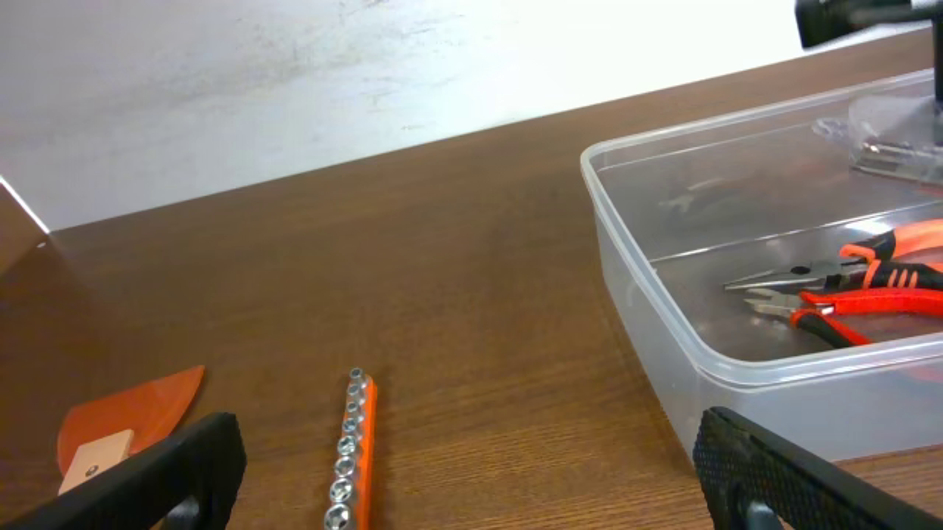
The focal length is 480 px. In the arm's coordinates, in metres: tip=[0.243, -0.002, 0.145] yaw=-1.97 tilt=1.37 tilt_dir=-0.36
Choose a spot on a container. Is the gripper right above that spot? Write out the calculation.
Container: pixel (731, 198)
Spot straight below the gripper: below the picture
Gap right in the picture ≈ 0.157 m
Gap up in the picture ≈ 0.229 m
Picture right, in the arm's axes = (cos(yaw), sin(yaw)) = (cos(-1.97), sin(-1.97)) = (-0.389, -0.921)
Picture up, in the arm's axes = (-sin(yaw), cos(yaw)) = (0.921, -0.389)
Move = gap right × picture right + gap up × picture up = 0.157 × (-0.389, -0.921) + 0.229 × (0.921, -0.389) = (0.150, -0.234) m
Target = tip + move = (0.243, -0.002) + (0.150, -0.234) = (0.393, -0.236) m
Distance to move = √(0.150² + (-0.234)²) = 0.278 m
Lined up (within 0.02 m)? 0.278 ≥ 0.02, so no
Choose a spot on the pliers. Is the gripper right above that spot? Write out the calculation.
Pliers: pixel (827, 274)
Spot straight below the gripper: below the picture
Gap right in the picture ≈ 0.196 m
Gap up in the picture ≈ 0.175 m
Picture right, in the arm's axes = (cos(yaw), sin(yaw)) = (cos(-1.97), sin(-1.97)) = (-0.389, -0.921)
Picture up, in the arm's axes = (-sin(yaw), cos(yaw)) = (0.921, -0.389)
Move = gap right × picture right + gap up × picture up = 0.196 × (-0.389, -0.921) + 0.175 × (0.921, -0.389) = (0.085, -0.249) m
Target = tip + move = (0.243, -0.002) + (0.085, -0.249) = (0.328, -0.251) m
Distance to move = √(0.085² + (-0.249)²) = 0.263 m
Lined up (within 0.02 m)? 0.263 ≥ 0.02, so no
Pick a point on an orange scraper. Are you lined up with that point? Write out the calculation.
Orange scraper: pixel (145, 410)
Spot straight below the gripper: below the picture
Gap right in the picture ≈ -0.266 m
Gap up in the picture ≈ 0.146 m
Picture right, in the arm's axes = (cos(yaw), sin(yaw)) = (cos(-1.97), sin(-1.97)) = (-0.389, -0.921)
Picture up, in the arm's axes = (-sin(yaw), cos(yaw)) = (0.921, -0.389)
Move = gap right × picture right + gap up × picture up = -0.266 × (-0.389, -0.921) + 0.146 × (0.921, -0.389) = (0.238, 0.188) m
Target = tip + move = (0.243, -0.002) + (0.238, 0.188) = (0.481, 0.186) m
Distance to move = √(0.238² + 0.188²) = 0.303 m
Lined up (within 0.02 m)? 0.303 ≥ 0.02, so no
